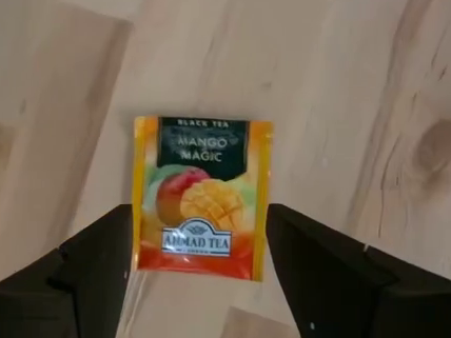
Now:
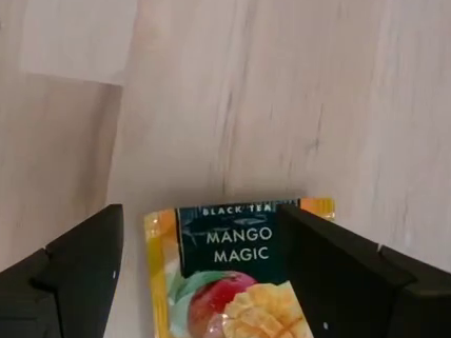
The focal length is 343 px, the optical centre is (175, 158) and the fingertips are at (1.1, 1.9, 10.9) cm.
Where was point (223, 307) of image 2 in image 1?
[183, 192]
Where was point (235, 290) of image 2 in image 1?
[193, 180]
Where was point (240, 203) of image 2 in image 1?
[207, 119]
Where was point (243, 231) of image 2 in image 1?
[206, 139]
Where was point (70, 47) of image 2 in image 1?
out of view
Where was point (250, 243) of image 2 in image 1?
[209, 148]
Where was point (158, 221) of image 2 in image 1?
[145, 124]
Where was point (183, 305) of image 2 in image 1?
[154, 188]
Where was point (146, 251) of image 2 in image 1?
[134, 144]
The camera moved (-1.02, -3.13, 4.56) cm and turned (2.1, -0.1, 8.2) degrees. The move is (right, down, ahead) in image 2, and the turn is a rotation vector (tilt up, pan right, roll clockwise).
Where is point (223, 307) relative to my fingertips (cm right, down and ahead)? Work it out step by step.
In image 1: (183, 192)
Lens distortion: small
Corrected for the turn = (183, 192) rotated by (-2.1, 0.1, -8.2) degrees = (189, 203)
Parallax in y = 203 - 307 = -104 px
Pixels from centre = 203 - 158 = 45 px
Depth = (focal length * move down - pixels from centre * move ahead) / parallax = (343 * (-3.13) - 45 * 4.56) / (-104) = (-1073.59 - 205.2) / (-104) = -1278.79 / (-104) = 12.3 cm
Right of the camera = (x - centre x) * depth / focal length = (223 - 175) * 12.3 / 343 = 1.7 cm
Down from the camera = (y - centre y) * depth / focal length = (307 - 158) * 12.3 / 343 = 5.3 cm
Offset = (right, down, depth) - fingertips = (1.7, 5.3, 12.3) - (1.1, 1.9, 10.9) = (0.6, 3.4, 1.4) cm
Between the fingers? no
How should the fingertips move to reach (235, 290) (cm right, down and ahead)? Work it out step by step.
In image 1: (193, 180)
Lens distortion: small
Corrected for the turn = (193, 180) rotated by (-2.1, 0.1, -8.2) degrees = (198, 190)
Parallax in y = 190 - 290 = -100 px
Pixels from centre = 190 - 158 = 32 px
Depth = (focal length * move down - pixels from centre * move ahead) / parallax = (343 * (-3.13) - 32 * 4.56) / (-100) = (-1073.59 - 145.92) / (-100) = -1219.51 / (-100) = 12.2 cm
Right of the camera = (x - centre x) * depth / focal length = (235 - 175) * 12.2 / 343 = 2.1 cm
Down from the camera = (y - centre y) * depth / focal length = (290 - 158) * 12.2 / 343 = 4.7 cm
Offset = (right, down, depth) - fingertips = (2.1, 4.7, 12.2) - (1.1, 1.9, 10.9) = (1.0, 2.8, 1.3) cm
Between the fingers? no
